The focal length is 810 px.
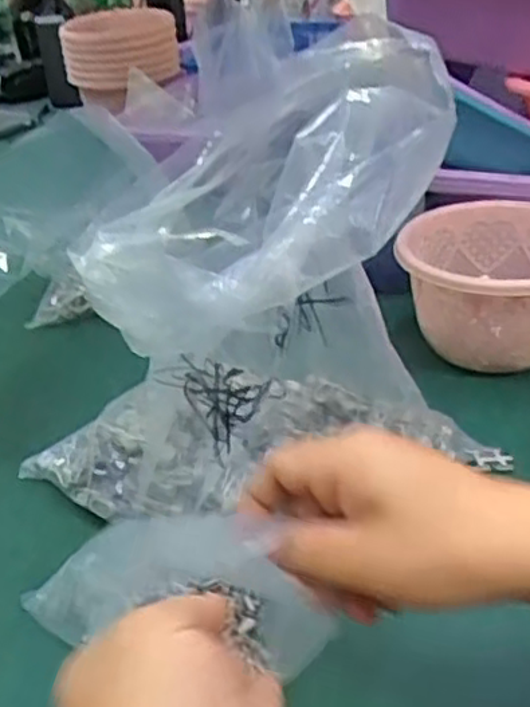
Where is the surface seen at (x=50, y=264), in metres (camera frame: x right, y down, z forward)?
(-0.205, -0.083, 0.790)

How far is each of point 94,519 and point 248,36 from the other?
778 mm

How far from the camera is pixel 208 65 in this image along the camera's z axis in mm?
1074

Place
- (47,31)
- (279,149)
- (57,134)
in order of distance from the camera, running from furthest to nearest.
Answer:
(47,31)
(57,134)
(279,149)

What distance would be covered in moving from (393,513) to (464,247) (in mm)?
424

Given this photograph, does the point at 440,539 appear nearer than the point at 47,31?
Yes

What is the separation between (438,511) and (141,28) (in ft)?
3.247

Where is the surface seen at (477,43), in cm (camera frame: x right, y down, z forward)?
(16.4, -23.7, 65.6)

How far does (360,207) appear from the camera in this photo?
353mm

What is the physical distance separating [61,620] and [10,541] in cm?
8.8

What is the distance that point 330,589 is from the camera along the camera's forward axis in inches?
12.08

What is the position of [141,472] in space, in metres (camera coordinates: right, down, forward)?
(-0.075, 0.073, 0.491)

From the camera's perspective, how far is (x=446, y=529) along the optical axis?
0.279m

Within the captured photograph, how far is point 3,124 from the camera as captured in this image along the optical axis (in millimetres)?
1242

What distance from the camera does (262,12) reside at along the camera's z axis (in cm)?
109.8

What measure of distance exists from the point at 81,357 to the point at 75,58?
62.5cm

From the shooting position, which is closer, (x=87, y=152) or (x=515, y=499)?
(x=515, y=499)

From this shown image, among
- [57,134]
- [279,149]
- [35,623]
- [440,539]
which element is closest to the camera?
[440,539]

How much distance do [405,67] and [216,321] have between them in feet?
0.544

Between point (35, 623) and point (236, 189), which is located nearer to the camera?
point (35, 623)

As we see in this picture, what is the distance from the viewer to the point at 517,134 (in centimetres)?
68.6

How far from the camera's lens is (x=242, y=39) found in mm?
1073

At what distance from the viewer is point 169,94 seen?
111.0 centimetres
